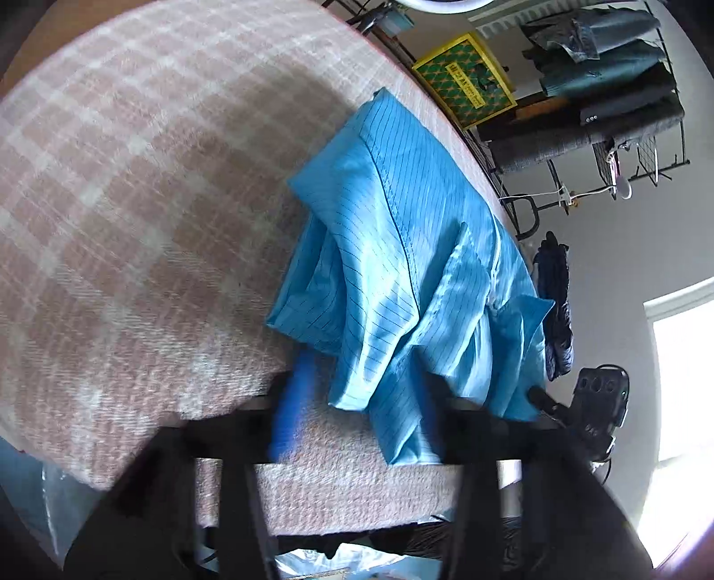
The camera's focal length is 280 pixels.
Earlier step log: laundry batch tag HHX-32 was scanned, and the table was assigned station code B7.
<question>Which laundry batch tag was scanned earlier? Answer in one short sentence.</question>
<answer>The laundry batch tag scanned was HHX-32.</answer>
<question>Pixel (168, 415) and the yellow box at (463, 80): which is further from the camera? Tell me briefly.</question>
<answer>The yellow box at (463, 80).</answer>
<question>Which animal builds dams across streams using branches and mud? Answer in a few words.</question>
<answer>The beaver</answer>
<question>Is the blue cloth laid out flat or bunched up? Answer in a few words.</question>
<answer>Bunched up and rumpled</answer>
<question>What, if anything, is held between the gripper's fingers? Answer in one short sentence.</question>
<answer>The gripper isn't holding anything.</answer>
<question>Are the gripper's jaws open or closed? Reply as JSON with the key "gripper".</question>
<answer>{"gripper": "open"}</answer>
